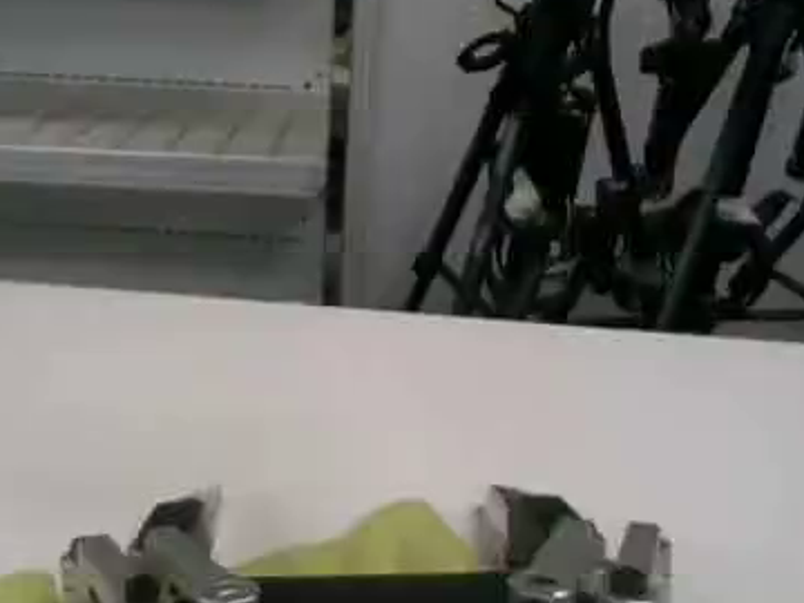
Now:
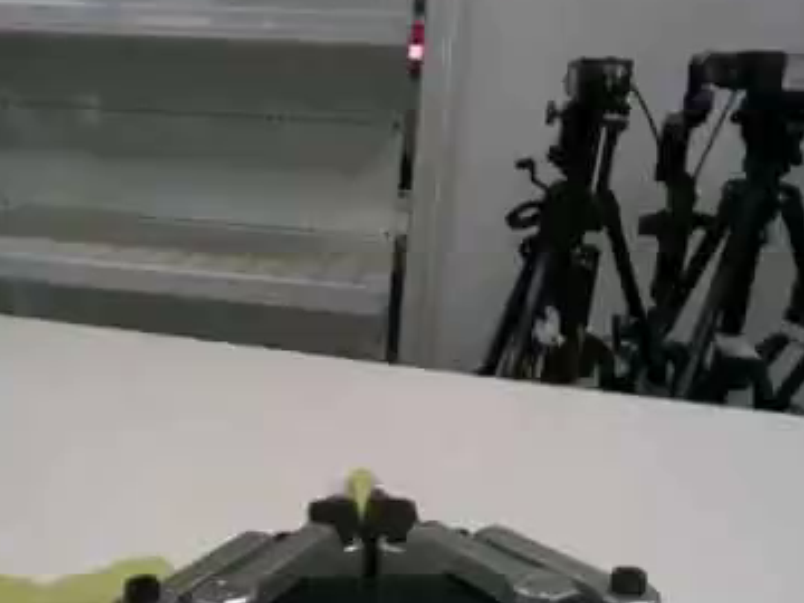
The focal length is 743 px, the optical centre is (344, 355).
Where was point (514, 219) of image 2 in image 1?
[468, 59]
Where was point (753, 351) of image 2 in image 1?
[752, 215]
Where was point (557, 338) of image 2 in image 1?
[536, 213]
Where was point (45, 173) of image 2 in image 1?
out of view
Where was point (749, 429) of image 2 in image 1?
out of view
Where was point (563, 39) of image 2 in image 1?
out of view
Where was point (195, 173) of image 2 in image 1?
[47, 9]
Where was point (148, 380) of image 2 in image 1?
out of view
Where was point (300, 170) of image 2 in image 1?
[188, 1]
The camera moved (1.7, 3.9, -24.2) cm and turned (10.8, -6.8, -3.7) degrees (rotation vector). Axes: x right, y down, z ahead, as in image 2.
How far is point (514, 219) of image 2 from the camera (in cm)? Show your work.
Match in image 1: (468, 59)
Lens distortion: small
With the camera's turn undone = (468, 59) rotated by (-10.8, 6.8, 3.7) degrees = (566, 217)
Shift in x = 566 - 514 = 52 px
Pixels from centre = 566 - 344 = 222 px
Depth = (focal length · move right - pixels from centre · move ahead) / shift = (743 · 1.7 - 222 · (-24.2)) / 52 = (1263.1 - (-5372.4)) / 52 = 6635.5 / 52 = 127.6 cm
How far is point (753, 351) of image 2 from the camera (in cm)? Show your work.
Match in image 1: (752, 215)
Lens distortion: small
With the camera's turn undone = (752, 215) rotated by (-10.8, 6.8, 3.7) degrees = (872, 383)
Shift in x = 872 - 753 = 119 px
Pixels from centre = 872 - 344 = 528 px
Depth = (focal length · move right - pixels from centre · move ahead) / shift = (743 · 1.7 - 528 · (-24.2)) / 119 = (1263.1 - (-12777.6)) / 119 = 14040.7 / 119 = 118.0 cm
